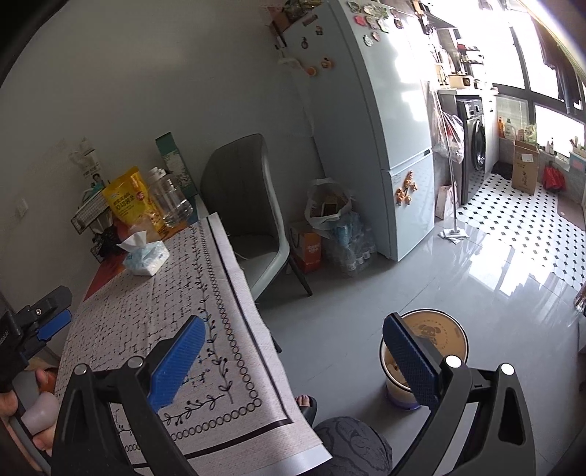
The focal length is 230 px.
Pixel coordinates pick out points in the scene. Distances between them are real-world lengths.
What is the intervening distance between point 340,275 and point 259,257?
0.574 meters

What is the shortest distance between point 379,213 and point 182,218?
3.112 feet

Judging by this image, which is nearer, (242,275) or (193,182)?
(242,275)

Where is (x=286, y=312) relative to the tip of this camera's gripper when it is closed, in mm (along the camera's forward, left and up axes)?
(1099, 36, -306)

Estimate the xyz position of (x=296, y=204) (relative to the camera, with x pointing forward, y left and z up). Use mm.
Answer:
(1387, -21, 292)

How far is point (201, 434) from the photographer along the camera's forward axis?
179 mm

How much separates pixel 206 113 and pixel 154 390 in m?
1.226

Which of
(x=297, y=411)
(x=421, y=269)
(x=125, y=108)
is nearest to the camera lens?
(x=297, y=411)

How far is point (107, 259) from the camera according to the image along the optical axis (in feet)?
2.752

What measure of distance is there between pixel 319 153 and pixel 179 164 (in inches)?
31.55

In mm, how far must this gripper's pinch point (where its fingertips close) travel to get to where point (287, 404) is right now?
166

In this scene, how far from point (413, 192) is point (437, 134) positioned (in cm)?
48.8

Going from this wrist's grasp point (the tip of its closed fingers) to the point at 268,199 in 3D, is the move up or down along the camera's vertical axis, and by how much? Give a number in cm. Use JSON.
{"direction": "up", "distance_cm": 23.9}

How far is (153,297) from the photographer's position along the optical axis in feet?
1.418

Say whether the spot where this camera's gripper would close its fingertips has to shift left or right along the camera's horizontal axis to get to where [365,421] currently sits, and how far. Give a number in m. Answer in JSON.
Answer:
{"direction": "right", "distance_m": 0.281}

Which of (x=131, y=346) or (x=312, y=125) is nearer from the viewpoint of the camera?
(x=131, y=346)

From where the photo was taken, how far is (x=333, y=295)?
4.016ft

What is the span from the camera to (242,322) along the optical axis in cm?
31.2

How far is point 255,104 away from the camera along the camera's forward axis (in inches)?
39.95

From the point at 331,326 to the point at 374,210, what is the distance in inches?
25.61

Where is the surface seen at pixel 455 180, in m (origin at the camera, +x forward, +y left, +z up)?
(1.270, -1.190, 0.519)

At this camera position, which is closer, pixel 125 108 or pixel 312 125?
pixel 125 108

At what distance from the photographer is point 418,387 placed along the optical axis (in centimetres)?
6.8

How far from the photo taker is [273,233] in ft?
3.167

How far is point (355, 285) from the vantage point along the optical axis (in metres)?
1.226

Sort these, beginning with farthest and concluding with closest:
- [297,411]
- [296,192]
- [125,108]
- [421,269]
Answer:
1. [296,192]
2. [421,269]
3. [125,108]
4. [297,411]

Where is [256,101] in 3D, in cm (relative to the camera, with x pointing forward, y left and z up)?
(100.8, 19.6, 81.3)
